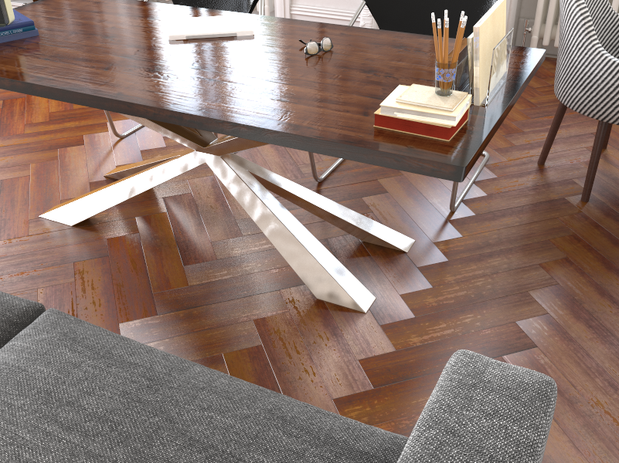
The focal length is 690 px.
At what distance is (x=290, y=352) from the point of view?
7.28 feet

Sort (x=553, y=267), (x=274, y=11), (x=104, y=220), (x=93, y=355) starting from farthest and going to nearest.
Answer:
(x=274, y=11) > (x=104, y=220) > (x=553, y=267) > (x=93, y=355)

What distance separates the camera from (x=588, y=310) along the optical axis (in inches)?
93.4

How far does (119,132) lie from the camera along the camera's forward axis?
373 cm

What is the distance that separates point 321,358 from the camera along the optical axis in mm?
2191

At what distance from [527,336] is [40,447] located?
1.54 metres

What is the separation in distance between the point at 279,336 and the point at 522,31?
11.2 ft

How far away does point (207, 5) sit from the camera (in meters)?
3.60

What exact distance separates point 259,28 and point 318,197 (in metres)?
0.70

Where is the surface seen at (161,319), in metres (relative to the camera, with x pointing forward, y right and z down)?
(2.37, -0.52, 0.31)

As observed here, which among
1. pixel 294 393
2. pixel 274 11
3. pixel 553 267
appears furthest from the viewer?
pixel 274 11

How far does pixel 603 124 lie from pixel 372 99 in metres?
1.31

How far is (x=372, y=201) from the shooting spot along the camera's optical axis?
305cm

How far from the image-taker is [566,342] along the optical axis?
224cm

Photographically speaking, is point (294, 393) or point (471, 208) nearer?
point (294, 393)

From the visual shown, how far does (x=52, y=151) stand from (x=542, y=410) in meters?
3.03

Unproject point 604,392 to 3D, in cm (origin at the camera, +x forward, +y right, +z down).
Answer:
(204, 88, 48)

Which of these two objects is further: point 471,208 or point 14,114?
point 14,114

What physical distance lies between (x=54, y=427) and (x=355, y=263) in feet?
4.65

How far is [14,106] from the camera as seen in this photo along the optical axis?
4.09 m

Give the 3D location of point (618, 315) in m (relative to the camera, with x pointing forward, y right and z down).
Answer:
(2.34, 1.06, 0.29)

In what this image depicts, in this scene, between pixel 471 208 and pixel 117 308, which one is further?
pixel 471 208

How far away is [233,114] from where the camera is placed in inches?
77.6
